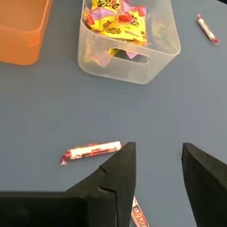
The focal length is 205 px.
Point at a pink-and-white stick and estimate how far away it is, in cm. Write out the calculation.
Pixel: (93, 151)
Edge pixels: (61, 158), (119, 143)
Size in pixels = sqrt((119 - 61)^2 + (158 - 143)^2) = 60 px
Actual size: about 7.3 cm
Distance from the camera = focal length * actual size / size in pixels = 205 * 7.3 / 60 = 24.9 cm
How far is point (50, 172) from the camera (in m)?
0.226
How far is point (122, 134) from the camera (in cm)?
28.5
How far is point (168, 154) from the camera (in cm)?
29.8
